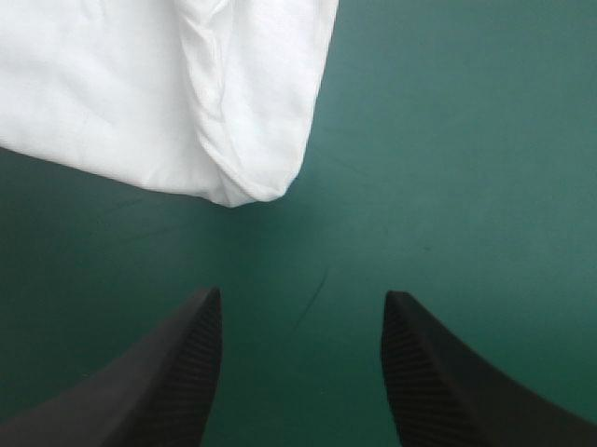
[request] The distance from the gripper fingertips to the shirt at [121, 93] is what?
[reply] 15.8 centimetres.
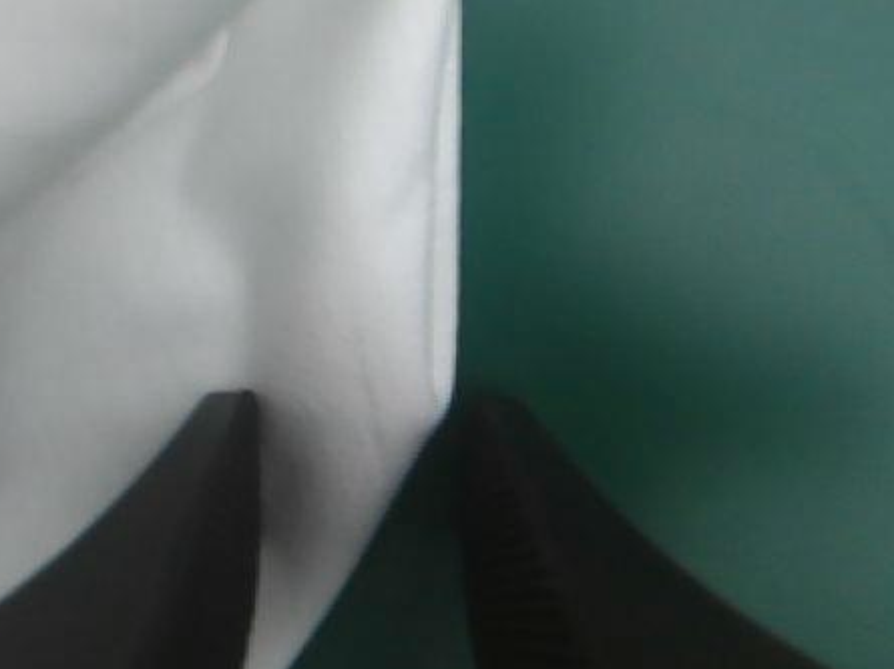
[request] The distance from the gripper fingertips to the T-shirt at [13, 129] is what?
[reply] 5.7 centimetres.
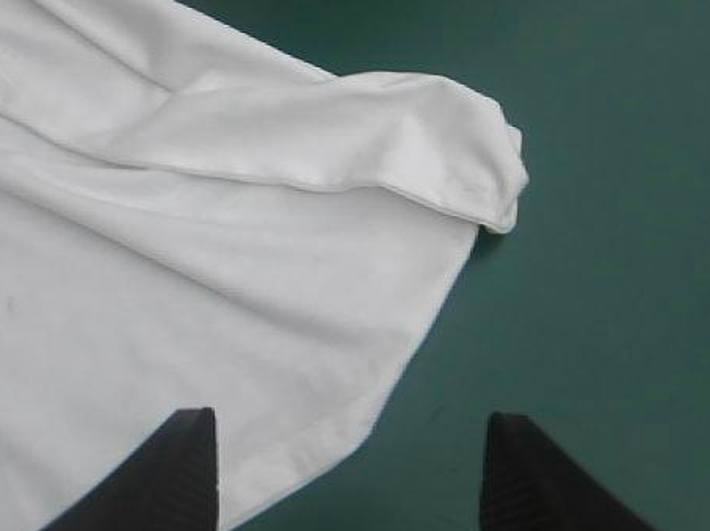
[request] The distance from the gripper fingertips to the folded sleeve at [359, 144] is what?
[reply] 27.3 centimetres.
